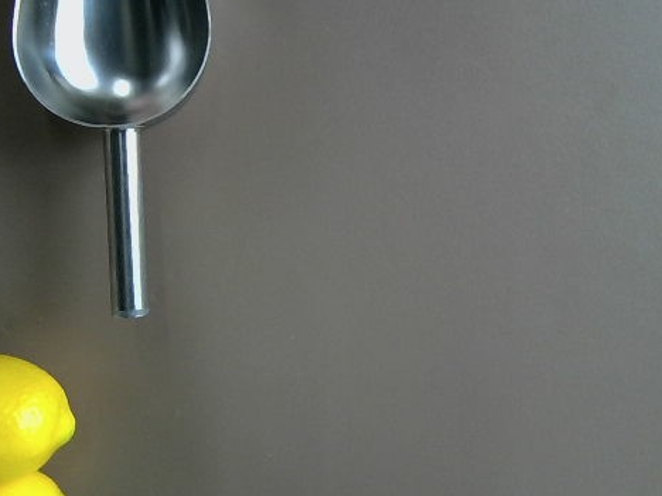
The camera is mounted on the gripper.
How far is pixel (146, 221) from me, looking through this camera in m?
0.373 metres
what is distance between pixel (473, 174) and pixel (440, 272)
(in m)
0.060 metres
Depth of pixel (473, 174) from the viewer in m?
0.379 metres
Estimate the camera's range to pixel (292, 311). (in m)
0.389 metres
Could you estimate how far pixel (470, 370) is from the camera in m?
0.402 metres
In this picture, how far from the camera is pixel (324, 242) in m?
0.382 metres
